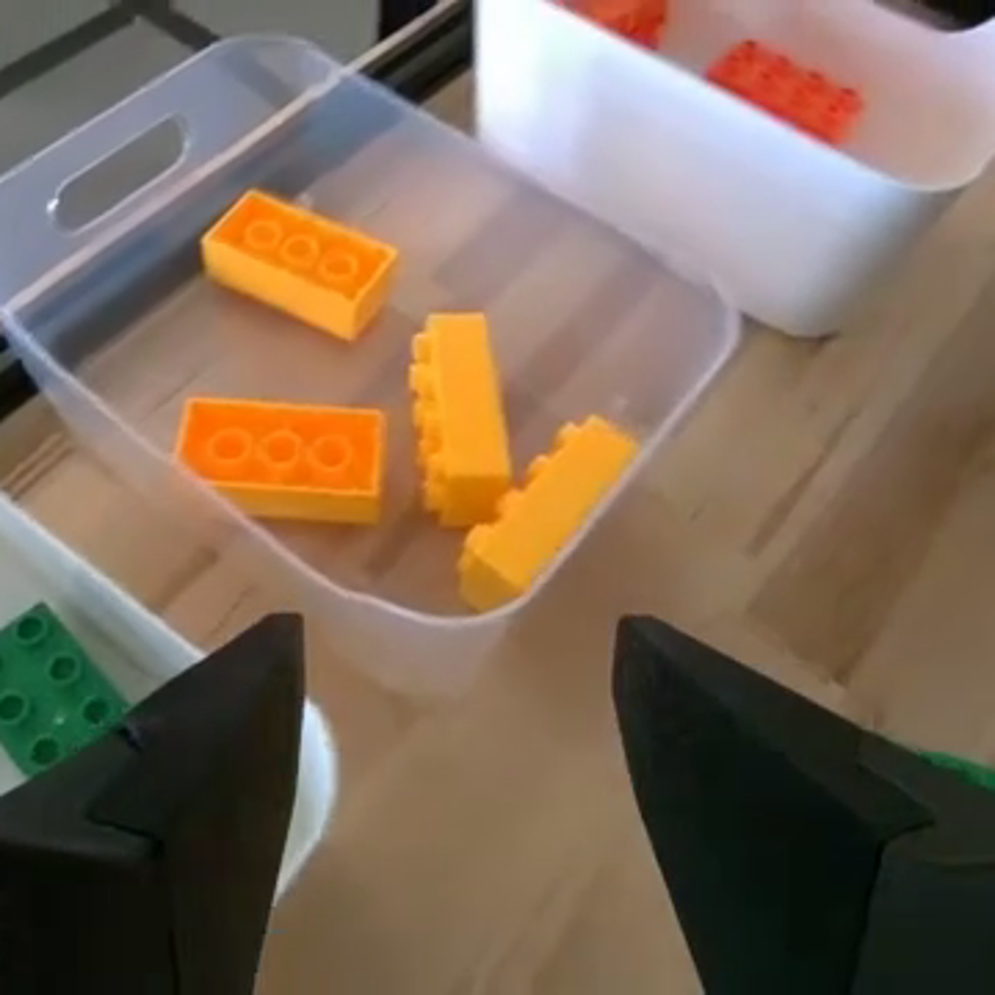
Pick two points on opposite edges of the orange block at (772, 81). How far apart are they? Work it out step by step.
Physical size ≈ 6.5 cm
Endpoints: (722, 56), (855, 123)
Size in pixels = sqrt((855 - 722)^2 + (123 - 56)^2) = 149 px
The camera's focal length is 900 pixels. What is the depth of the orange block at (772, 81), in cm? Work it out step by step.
Depth = focal length * physical size / size in pixels = 900 * 6.5 / 149 = 39.3 cm
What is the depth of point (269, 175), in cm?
34.2
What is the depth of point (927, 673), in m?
0.283
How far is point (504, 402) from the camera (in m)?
0.330
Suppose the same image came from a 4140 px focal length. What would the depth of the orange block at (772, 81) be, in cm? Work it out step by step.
Depth = focal length * physical size / size in pixels = 4140 * 6.5 / 149 = 180.6 cm
